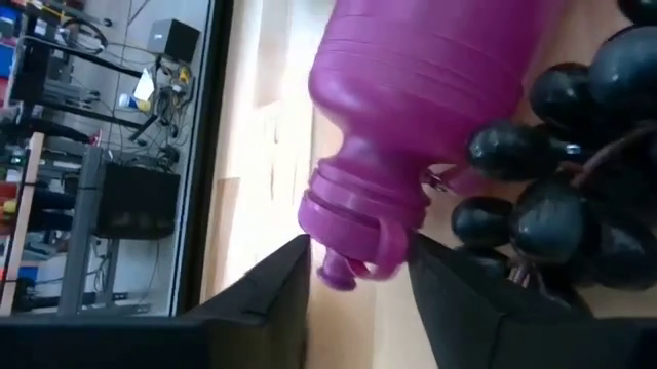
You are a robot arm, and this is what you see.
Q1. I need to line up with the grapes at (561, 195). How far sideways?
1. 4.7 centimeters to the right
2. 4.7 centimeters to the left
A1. 1. 4.7 centimeters to the right

